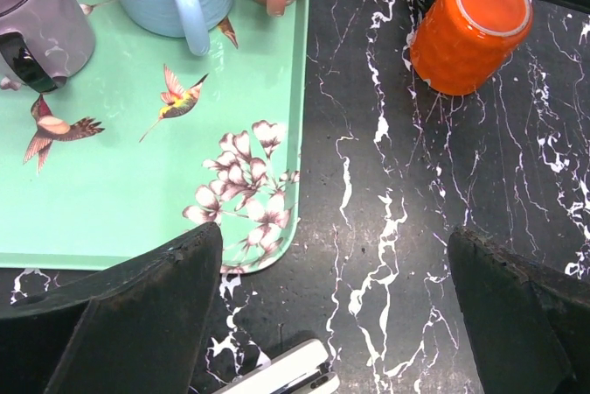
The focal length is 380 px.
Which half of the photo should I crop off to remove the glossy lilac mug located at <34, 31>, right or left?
Left
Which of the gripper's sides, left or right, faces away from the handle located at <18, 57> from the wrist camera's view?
Right
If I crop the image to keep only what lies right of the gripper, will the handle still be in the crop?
No
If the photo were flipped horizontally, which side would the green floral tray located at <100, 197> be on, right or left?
Right
